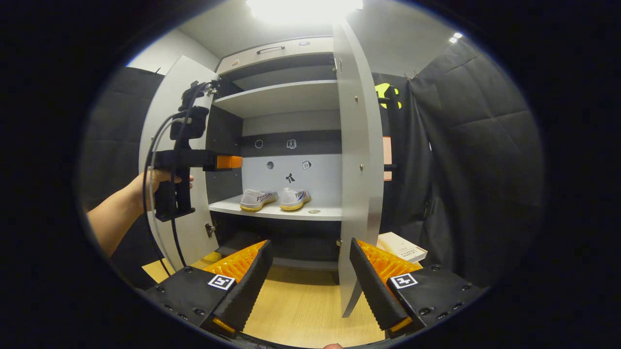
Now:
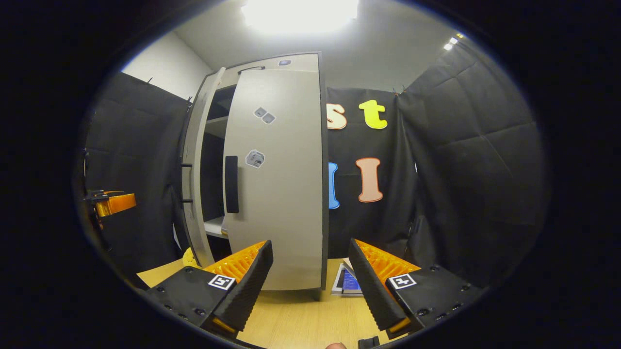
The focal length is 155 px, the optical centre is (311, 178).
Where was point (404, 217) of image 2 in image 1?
[420, 199]
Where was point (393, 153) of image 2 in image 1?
[408, 134]
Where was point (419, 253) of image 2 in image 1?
[435, 235]
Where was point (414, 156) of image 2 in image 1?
[428, 137]
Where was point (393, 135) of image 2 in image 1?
[407, 116]
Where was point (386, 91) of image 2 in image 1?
[398, 76]
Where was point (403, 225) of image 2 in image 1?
[419, 206]
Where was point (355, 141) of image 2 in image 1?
hidden
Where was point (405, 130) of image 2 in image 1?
[419, 111]
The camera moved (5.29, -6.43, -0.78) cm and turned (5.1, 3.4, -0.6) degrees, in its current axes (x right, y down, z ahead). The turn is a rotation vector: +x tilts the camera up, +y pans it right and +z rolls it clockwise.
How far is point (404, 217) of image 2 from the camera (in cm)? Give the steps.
Same point in image 1: (420, 199)
Lens distortion: too large to triangulate
Depth: about 93.7 cm
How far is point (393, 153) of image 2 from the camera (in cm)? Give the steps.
Same point in image 1: (408, 134)
Lens distortion: too large to triangulate
Depth: about 101.1 cm
